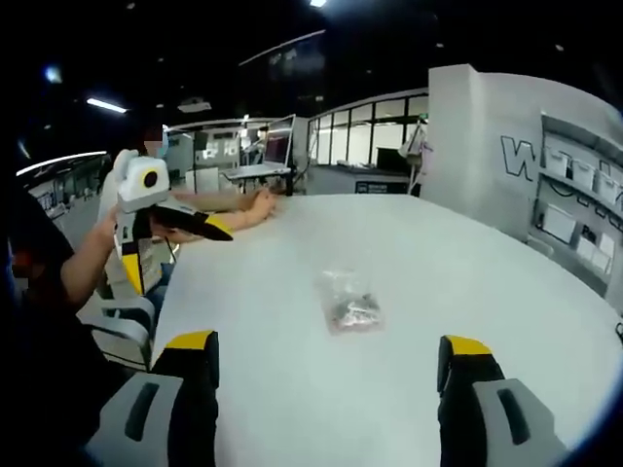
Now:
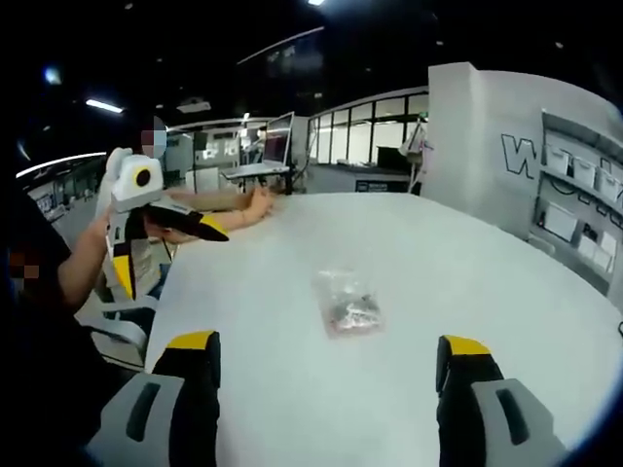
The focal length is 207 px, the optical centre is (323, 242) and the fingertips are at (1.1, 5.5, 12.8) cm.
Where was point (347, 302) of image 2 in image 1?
[348, 300]
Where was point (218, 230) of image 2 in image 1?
[223, 230]
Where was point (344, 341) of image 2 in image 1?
[345, 339]
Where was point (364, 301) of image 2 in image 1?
[365, 299]
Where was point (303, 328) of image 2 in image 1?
[306, 326]
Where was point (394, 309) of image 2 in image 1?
[394, 309]
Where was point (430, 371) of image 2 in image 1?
[431, 370]
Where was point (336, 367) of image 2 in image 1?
[338, 362]
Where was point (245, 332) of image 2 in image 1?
[249, 330]
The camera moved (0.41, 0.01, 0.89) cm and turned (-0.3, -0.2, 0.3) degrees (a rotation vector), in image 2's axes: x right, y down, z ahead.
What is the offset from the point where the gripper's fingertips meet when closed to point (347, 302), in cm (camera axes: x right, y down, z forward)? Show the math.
In image 1: (348, 300)
Lens distortion: small
Without the rotation = (348, 300) rotated by (0.3, 0.2, -0.3) degrees = (349, 299)
Disparity in y = 299 − 302 = -3 px, too small to triangulate
Depth by eye ≈ 28.7 cm
Right of the camera ≈ 3.5 cm
Down from the camera ≈ 8.6 cm
Offset = (right, down, depth) − fingertips = (3.5, 8.6, 28.7) − (1.1, 5.5, 12.8) = (2.4, 3.1, 15.9) cm
Is that point where the fingertips would close? no
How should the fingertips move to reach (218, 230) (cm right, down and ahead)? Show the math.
In image 1: (223, 230)
Lens distortion: small
Without the rotation = (223, 230) rotated by (0.3, 0.2, -0.3) degrees = (224, 229)
Disparity in x = 224 − 218 = 6 px, too small to triangulate
Depth by eye ≈ 26.9 cm
Right of the camera ≈ -15.0 cm
Down from the camera ≈ -1.8 cm
Offset = (right, down, depth) − fingertips = (-15.0, -1.8, 26.9) − (1.1, 5.5, 12.8) = (-16.1, -7.3, 14.1) cm
Is that point where the fingertips would close? no
